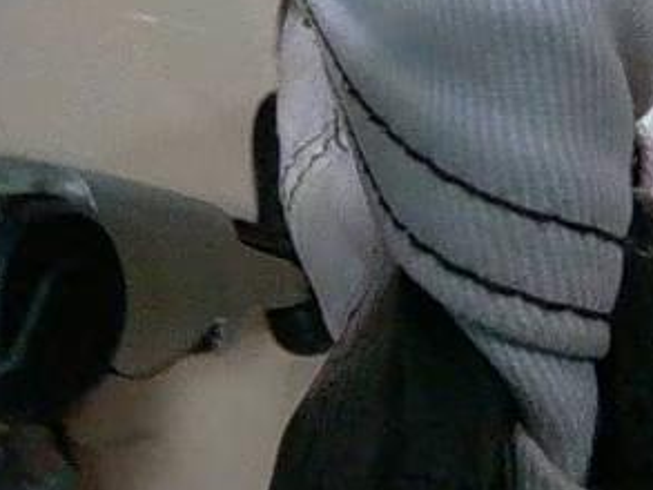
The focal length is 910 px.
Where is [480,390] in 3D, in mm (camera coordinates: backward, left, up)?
(-61, -10, -10)

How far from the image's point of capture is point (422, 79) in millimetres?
61

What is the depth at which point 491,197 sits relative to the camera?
0.061 metres

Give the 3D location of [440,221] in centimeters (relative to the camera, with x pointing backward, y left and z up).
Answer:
(-6.3, -0.8, 0.2)

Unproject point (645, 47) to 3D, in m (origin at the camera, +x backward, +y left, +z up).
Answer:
(-0.061, -0.023, 0.014)

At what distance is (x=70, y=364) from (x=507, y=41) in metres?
0.352

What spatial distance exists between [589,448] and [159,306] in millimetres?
400

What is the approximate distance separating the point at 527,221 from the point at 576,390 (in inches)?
0.48

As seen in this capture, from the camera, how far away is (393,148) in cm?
6.5

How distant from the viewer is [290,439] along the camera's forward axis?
0.066m

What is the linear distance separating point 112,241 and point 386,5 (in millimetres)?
368

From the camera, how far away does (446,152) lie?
0.061 meters

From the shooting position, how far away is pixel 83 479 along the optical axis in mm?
798

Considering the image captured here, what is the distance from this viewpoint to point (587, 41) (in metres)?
0.057

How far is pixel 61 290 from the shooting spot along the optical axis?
380 mm

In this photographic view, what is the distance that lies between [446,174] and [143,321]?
390mm

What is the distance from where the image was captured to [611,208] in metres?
0.061
